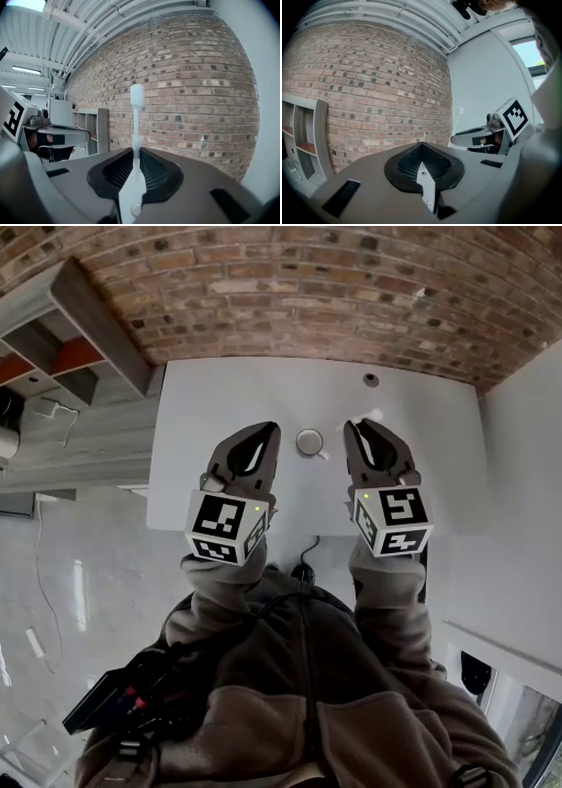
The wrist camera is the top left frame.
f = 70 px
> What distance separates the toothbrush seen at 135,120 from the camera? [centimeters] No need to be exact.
~11 centimeters
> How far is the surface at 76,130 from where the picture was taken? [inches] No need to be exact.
~5 inches
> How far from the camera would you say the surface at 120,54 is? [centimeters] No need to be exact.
~72 centimeters
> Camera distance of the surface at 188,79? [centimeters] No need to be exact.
~42 centimeters
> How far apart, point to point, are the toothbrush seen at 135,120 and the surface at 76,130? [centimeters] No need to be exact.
~12 centimeters
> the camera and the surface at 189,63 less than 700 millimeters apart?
yes
